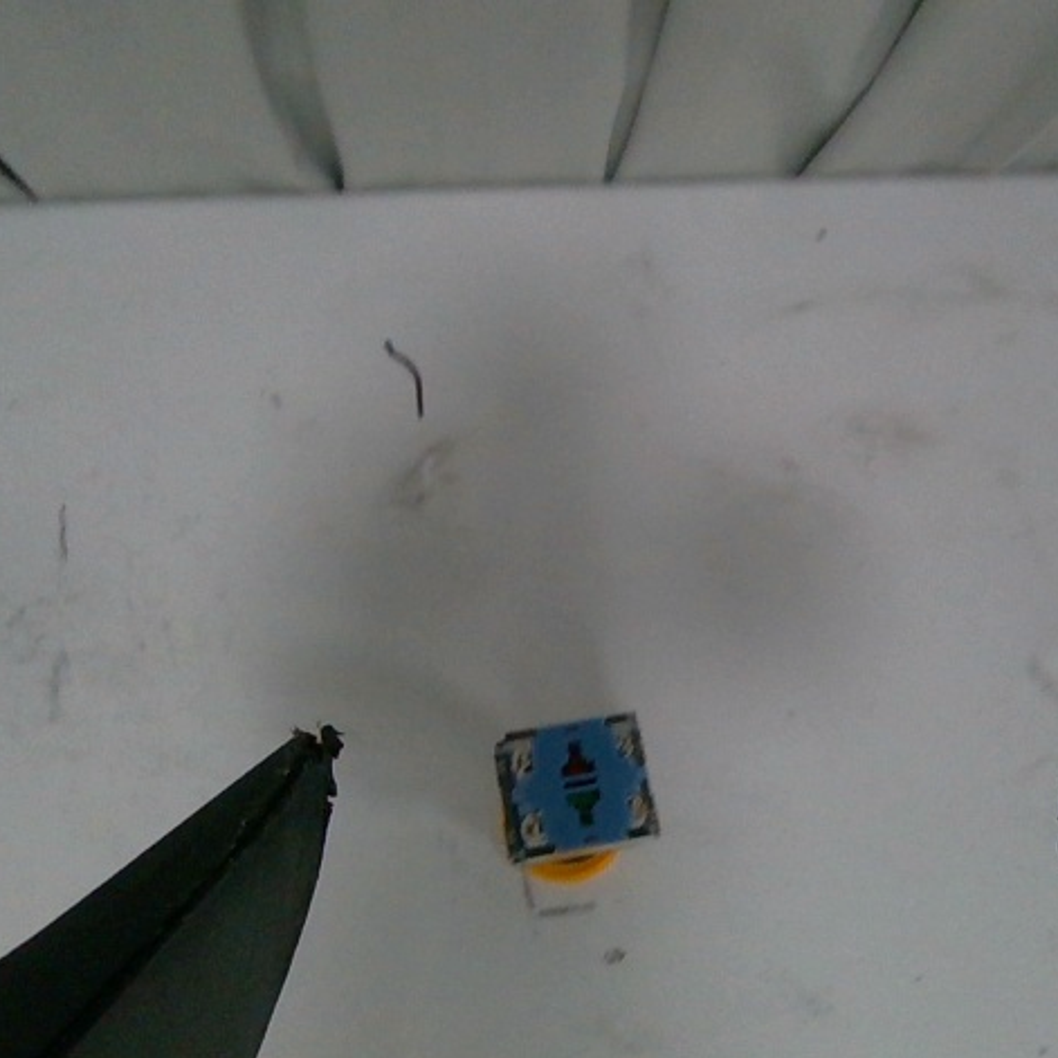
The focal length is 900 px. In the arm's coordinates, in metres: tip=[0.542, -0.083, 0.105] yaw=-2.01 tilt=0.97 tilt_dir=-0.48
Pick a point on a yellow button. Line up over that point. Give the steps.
Yellow button: pixel (580, 798)
Spot straight below the gripper: (597, 863)
Gap right in the image ≈ -0.004 m
Gap up in the image ≈ 0.014 m
Image right, in the arm's axes = (cos(yaw), sin(yaw)) = (cos(-2.01), sin(-2.01)) = (-0.425, -0.905)
Image up, in the arm's axes = (-sin(yaw), cos(yaw)) = (0.905, -0.425)
Move = gap right * image right + gap up * image up = -0.004 * (-0.425, -0.905) + 0.014 * (0.905, -0.425) = (0.014, -0.002) m
Goal = tip + move = (0.542, -0.083) + (0.014, -0.002) = (0.556, -0.085) m
Length of the move = sqrt(0.014^2 + (-0.002)^2) = 0.014 m
Lined up before moving (within 0.02 m)? 0.014 < 0.02, so yes
